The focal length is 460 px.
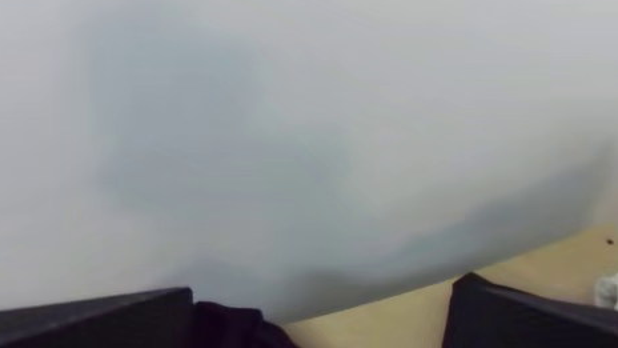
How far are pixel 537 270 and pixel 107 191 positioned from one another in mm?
334

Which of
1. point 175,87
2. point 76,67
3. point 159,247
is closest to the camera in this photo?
point 76,67

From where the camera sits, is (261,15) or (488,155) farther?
(488,155)

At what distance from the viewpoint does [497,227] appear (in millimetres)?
447

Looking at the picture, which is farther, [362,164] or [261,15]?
[362,164]

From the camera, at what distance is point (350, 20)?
261mm

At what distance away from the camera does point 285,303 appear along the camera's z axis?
0.40 meters

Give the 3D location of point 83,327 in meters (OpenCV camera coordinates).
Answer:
(-0.036, 0.024, 0.063)

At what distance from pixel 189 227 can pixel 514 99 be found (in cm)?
27.2

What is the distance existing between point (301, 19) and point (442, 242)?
0.27 m

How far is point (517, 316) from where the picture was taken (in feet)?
0.27

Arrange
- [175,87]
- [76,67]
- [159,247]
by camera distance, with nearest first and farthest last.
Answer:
[76,67] < [175,87] < [159,247]

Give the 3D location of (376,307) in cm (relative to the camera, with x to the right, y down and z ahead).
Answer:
(4.9, 9.8, 32.6)

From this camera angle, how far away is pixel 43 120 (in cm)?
23.6

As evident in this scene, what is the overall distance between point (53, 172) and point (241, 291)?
0.610ft

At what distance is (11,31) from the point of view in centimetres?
19.9

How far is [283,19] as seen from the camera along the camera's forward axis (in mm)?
249

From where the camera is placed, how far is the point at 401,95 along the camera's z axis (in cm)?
30.7

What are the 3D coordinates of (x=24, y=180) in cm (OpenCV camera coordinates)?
(-18.3, 0.3, 25.3)

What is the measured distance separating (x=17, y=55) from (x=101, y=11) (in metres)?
0.06

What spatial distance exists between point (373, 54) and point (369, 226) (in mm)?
155

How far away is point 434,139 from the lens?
1.123ft

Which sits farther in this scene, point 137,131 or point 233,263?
point 233,263
